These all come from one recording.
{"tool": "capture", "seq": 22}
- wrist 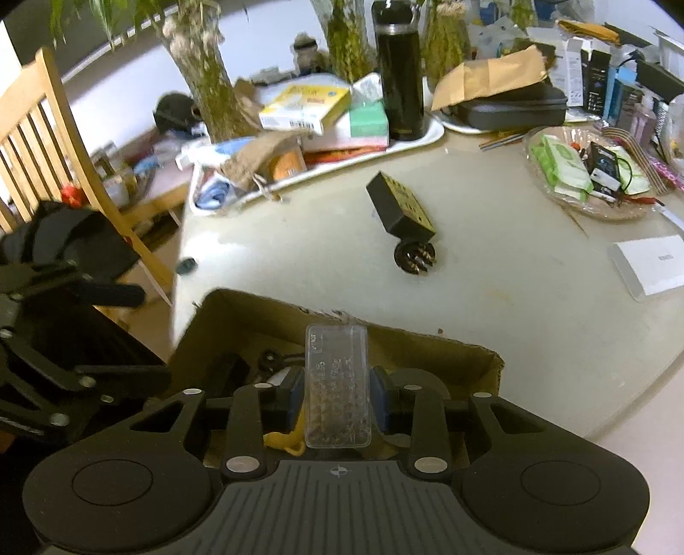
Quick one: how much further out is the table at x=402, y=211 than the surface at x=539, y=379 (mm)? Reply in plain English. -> That's about 64 millimeters.
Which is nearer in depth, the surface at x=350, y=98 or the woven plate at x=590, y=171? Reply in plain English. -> The woven plate at x=590, y=171 is closest.
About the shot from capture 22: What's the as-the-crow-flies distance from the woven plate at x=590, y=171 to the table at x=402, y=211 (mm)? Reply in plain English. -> Somewhere around 310 millimeters.
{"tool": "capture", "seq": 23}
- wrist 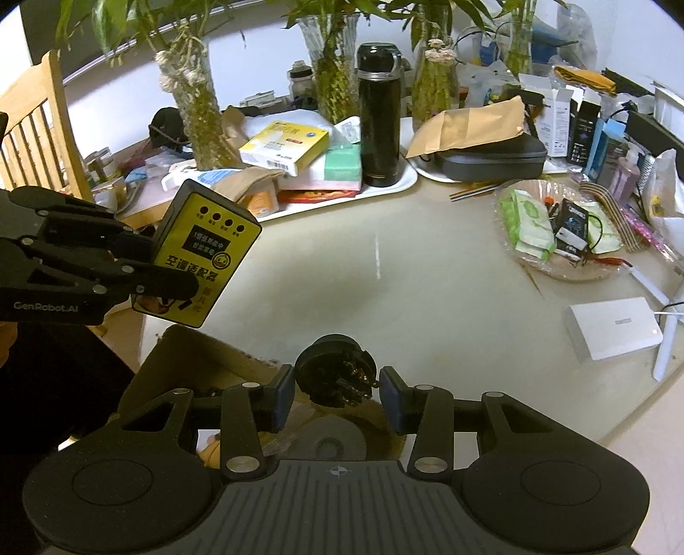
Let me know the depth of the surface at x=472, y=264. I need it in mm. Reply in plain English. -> That's 400 millimeters.
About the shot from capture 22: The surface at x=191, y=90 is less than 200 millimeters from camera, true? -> no
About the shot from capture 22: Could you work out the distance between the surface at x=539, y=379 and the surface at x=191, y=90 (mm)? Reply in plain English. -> Just about 663 millimeters.
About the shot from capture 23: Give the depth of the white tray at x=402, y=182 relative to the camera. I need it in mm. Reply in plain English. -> That's 516 millimeters.
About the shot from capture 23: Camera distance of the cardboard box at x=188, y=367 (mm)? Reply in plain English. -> Somewhere near 314 millimeters.
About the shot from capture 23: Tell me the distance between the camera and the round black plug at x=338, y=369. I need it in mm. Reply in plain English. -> It's about 135 millimeters away.
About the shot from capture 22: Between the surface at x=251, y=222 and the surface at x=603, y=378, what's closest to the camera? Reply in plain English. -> Looks like the surface at x=603, y=378.
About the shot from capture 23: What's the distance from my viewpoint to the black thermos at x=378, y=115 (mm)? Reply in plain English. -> That's 423 millimeters.
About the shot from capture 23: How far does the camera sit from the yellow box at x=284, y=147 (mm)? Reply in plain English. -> 451 millimeters or so.
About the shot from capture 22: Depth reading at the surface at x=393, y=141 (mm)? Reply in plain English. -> 475 millimeters or so.
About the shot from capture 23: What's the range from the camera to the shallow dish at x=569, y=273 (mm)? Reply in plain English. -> The depth is 356 millimeters.
